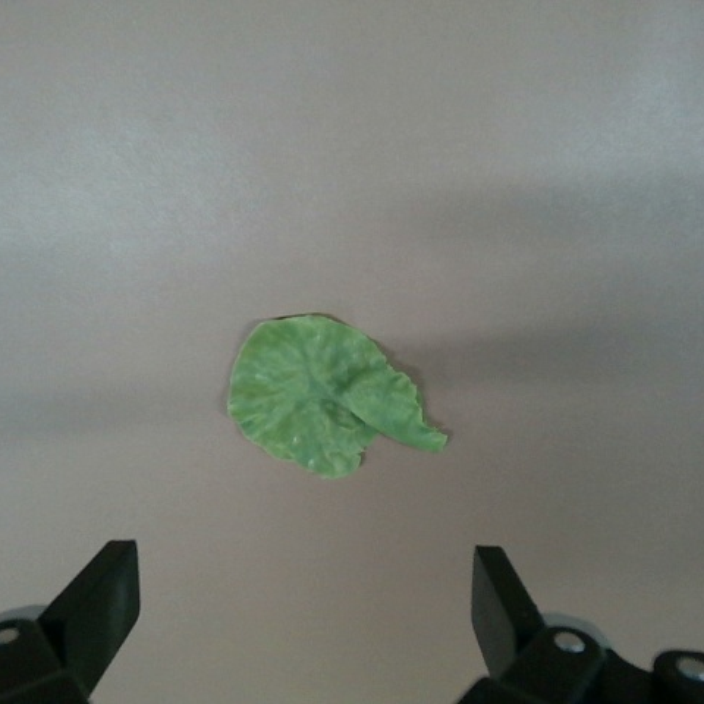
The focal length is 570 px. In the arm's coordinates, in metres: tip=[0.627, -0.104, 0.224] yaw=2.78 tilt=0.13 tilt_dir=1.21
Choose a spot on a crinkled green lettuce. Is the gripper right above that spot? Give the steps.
Crinkled green lettuce: pixel (321, 396)
Going straight down, the gripper lands at: (326, 381)
Error right in the picture ≈ -0.003 m
Error up in the picture ≈ -0.012 m
Picture right, in the arm's axes = (cos(yaw), sin(yaw)) = (cos(2.78), sin(2.78)) = (-0.935, 0.354)
Picture up, in the arm's axes = (-sin(yaw), cos(yaw)) = (-0.354, -0.935)
Move = error right × picture right + error up × picture up = -0.003 × (-0.935, 0.354) + (-0.012) × (-0.354, -0.935) = (0.007, 0.010) m
Target = tip + move = (0.627, -0.104) + (0.007, 0.010) = (0.634, -0.094) m
Length of the move = √(0.007² + 0.010²) = 0.012 m
Lined up (within 0.02 m)? 0.012 < 0.02, so yes
